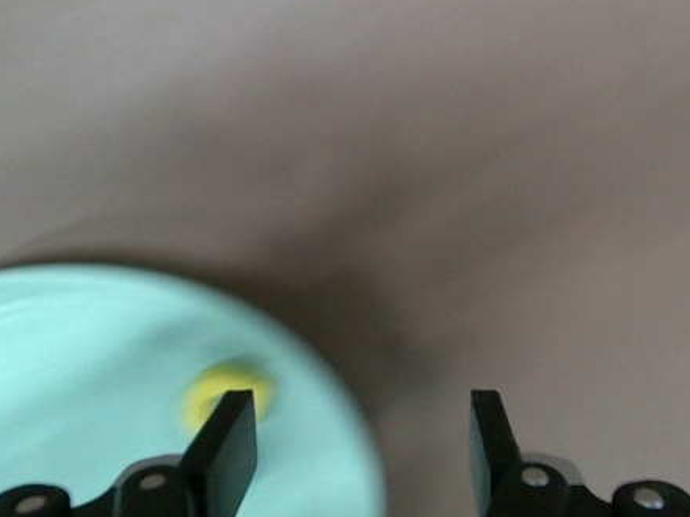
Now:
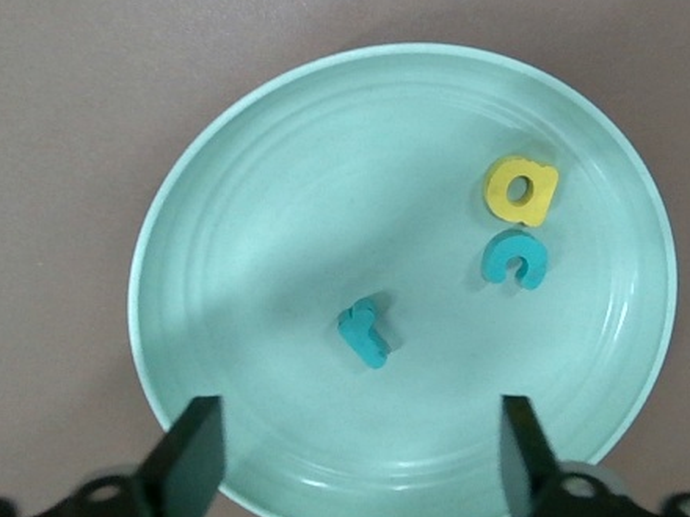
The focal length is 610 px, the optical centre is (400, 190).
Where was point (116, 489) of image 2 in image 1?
on the gripper
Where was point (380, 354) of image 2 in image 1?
out of view
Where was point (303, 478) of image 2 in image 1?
out of view
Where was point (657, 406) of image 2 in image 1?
out of view
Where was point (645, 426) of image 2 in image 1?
out of view
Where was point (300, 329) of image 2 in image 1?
out of view
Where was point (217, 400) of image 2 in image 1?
on the gripper
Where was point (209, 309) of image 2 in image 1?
out of view
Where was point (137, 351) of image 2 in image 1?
out of view
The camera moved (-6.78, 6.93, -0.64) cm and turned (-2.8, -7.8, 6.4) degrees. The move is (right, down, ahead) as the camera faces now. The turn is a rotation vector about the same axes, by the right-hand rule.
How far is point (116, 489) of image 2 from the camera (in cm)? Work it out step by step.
In image 1: it moves with the camera, so can't triangulate
Depth ~ 11.0 cm
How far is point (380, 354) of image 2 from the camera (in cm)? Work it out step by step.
In image 1: out of view, so can't triangulate
Depth ~ 23.6 cm
